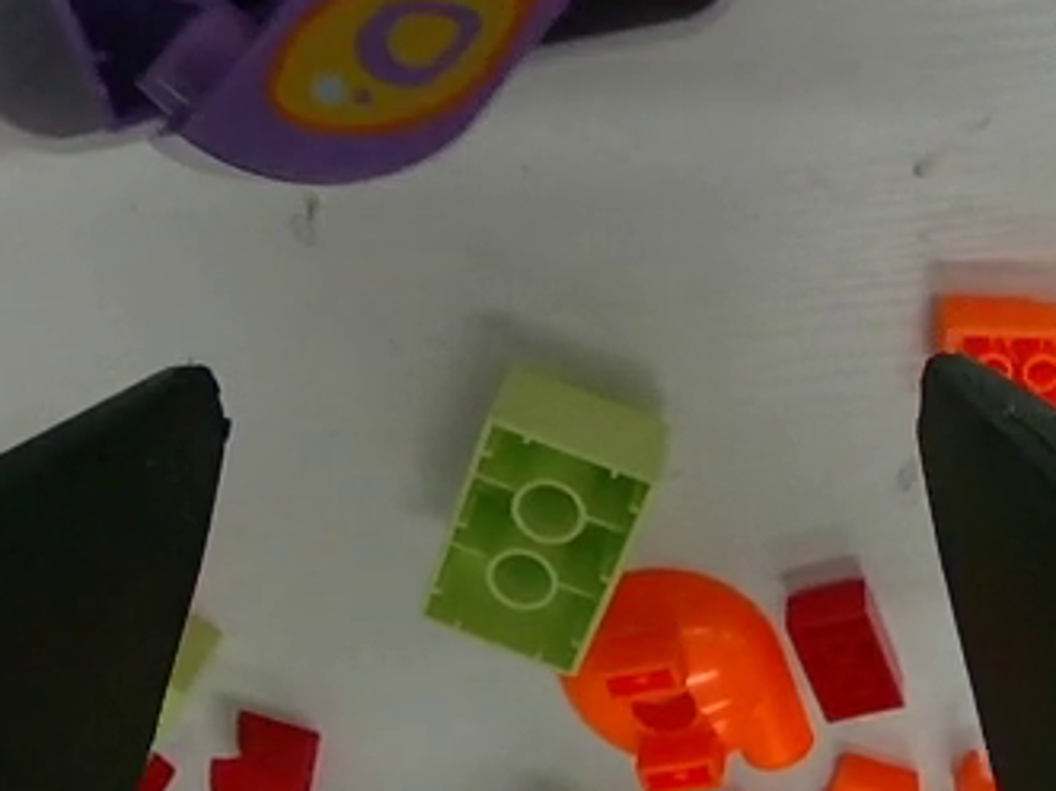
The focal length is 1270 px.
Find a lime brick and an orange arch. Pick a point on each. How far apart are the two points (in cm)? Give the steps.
Lime brick: at (543, 521), depth ≈ 22.4 cm
Orange arch: at (703, 661), depth ≈ 24.2 cm
Difference in the image plane ≈ 4.3 cm
Depth difference = 24.2 - 22.4 = 1.8 cm
Total distance = √(difference in the image plane² + depth difference²) = √(4.3² + 1.8²) = 4.7 cm
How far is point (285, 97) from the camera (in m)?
0.10
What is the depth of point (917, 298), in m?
0.22
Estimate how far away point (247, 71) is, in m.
0.10
